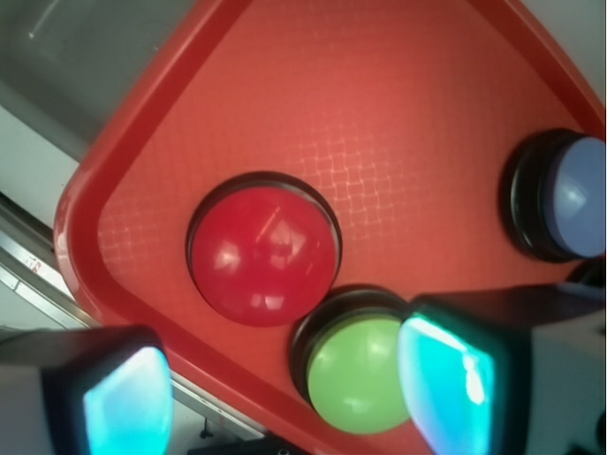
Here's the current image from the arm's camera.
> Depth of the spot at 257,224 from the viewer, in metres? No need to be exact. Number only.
0.15
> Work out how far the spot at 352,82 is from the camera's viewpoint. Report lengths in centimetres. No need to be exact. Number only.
18
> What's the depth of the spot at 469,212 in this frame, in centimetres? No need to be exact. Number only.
19
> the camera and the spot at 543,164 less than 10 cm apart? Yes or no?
No.
